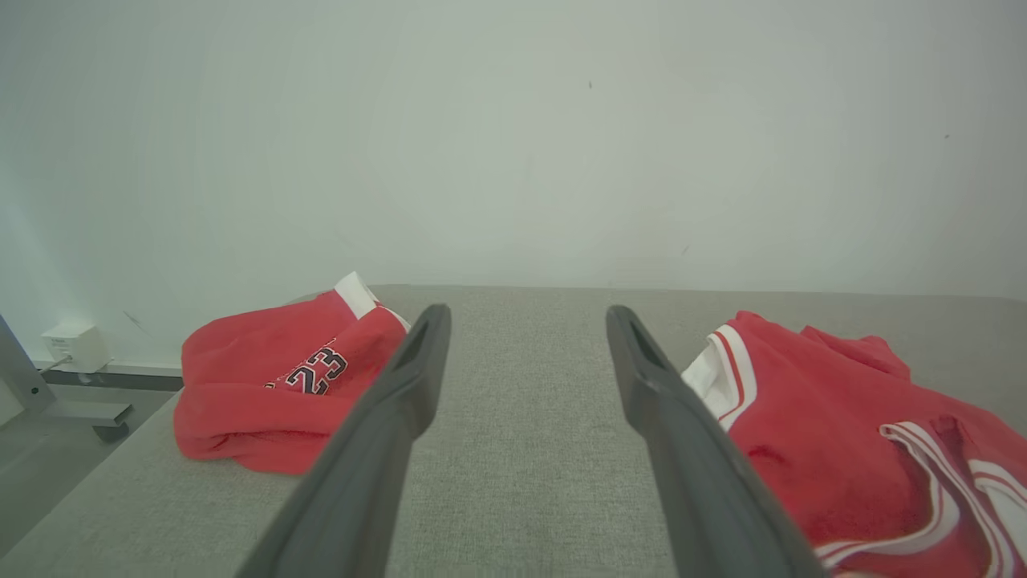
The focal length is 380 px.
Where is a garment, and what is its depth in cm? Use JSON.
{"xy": [265, 406], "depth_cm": 24.0}
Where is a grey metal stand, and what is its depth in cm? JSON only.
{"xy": [98, 414], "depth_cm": 63.5}
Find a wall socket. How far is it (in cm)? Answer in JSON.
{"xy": [91, 356], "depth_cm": 72.5}
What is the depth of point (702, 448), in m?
0.067
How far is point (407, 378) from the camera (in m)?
0.080
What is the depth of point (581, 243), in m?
0.638
